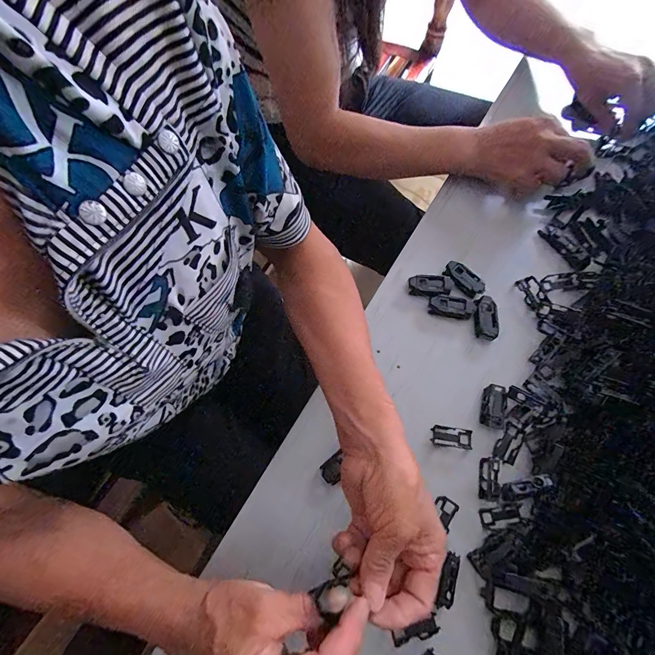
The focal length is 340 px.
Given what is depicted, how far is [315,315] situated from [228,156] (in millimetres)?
142

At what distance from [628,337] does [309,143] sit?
431mm

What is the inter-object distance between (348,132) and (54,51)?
0.348 m

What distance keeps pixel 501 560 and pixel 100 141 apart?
1.389 ft

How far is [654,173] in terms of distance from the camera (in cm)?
42.8

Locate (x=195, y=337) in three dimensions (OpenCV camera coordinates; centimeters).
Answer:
(-10.0, 0.8, 25.7)

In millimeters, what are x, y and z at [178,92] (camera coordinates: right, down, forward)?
(-82, -130, 186)

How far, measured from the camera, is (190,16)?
174 millimetres

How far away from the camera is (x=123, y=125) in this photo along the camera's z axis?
0.164m

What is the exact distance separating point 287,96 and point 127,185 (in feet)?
1.027

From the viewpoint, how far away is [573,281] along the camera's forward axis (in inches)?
15.74

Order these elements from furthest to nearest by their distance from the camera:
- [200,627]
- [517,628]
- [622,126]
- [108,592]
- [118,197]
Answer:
[622,126]
[517,628]
[108,592]
[200,627]
[118,197]

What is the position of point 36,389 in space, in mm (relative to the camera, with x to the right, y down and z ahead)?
(-165, 35, 192)

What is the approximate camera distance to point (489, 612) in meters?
0.295

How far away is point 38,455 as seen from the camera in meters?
0.207

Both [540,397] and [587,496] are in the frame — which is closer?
[587,496]

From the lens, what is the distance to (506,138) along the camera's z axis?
40.1 centimetres

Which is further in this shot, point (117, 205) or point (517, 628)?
point (517, 628)

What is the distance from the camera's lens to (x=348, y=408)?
0.271 metres

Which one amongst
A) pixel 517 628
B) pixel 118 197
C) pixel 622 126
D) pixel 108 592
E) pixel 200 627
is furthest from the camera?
pixel 622 126

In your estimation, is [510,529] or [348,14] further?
[348,14]

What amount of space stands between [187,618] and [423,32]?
1.269m

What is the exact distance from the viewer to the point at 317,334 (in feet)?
0.989
